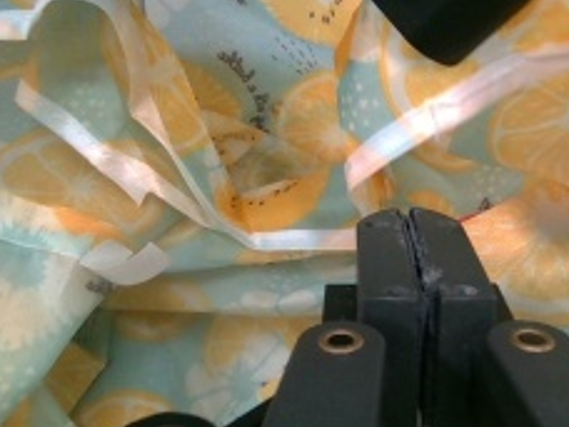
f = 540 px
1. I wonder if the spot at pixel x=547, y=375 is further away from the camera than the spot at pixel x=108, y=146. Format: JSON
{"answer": false}
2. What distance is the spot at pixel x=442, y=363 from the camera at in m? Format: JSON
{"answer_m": 0.078}
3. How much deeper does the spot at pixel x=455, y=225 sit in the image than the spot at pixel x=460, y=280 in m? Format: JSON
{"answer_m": 0.023}
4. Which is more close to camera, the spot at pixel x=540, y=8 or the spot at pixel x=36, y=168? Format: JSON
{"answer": "spot at pixel x=540, y=8"}
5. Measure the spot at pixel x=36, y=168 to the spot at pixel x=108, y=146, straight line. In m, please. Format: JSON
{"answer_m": 0.022}
